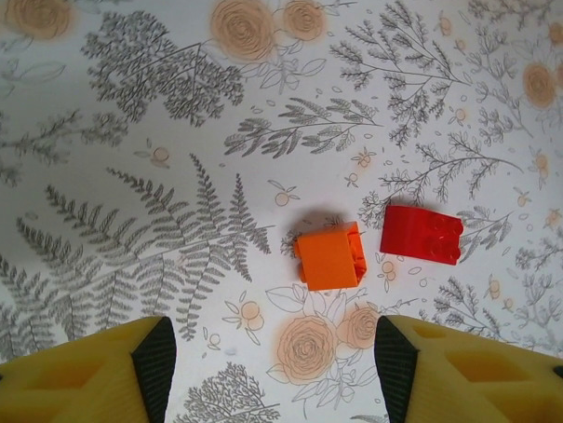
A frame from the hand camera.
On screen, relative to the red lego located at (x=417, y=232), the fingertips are lower.
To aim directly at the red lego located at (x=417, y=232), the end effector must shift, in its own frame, down.
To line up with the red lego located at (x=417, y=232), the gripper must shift right.
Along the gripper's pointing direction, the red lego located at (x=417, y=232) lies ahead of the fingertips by 5 in.
